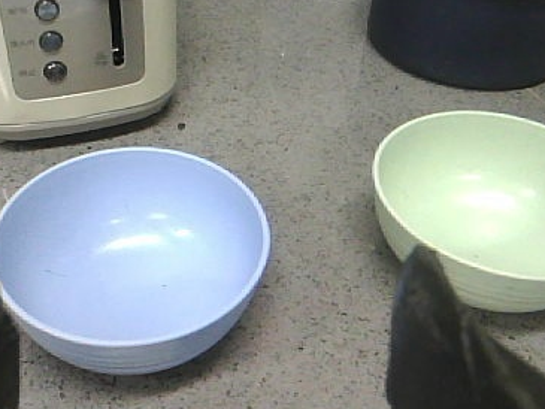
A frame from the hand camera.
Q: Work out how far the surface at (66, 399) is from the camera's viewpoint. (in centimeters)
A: 34.4cm
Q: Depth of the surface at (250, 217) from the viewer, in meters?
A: 0.373m
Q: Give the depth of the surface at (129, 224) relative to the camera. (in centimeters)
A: 40.5cm
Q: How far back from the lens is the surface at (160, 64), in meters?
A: 0.473m
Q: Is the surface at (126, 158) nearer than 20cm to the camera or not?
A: Nope
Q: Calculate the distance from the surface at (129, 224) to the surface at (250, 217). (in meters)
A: 0.076m
